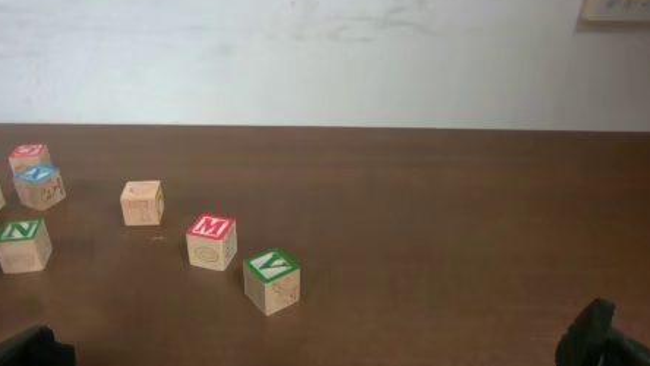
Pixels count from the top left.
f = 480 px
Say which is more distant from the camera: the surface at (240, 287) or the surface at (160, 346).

the surface at (240, 287)

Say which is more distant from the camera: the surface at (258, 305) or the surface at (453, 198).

the surface at (453, 198)

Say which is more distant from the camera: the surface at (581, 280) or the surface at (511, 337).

the surface at (581, 280)

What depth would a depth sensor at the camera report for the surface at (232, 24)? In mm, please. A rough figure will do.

554 millimetres

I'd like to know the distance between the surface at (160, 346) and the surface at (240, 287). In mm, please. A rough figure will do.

73 millimetres

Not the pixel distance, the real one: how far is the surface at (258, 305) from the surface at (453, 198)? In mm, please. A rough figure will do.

238 millimetres

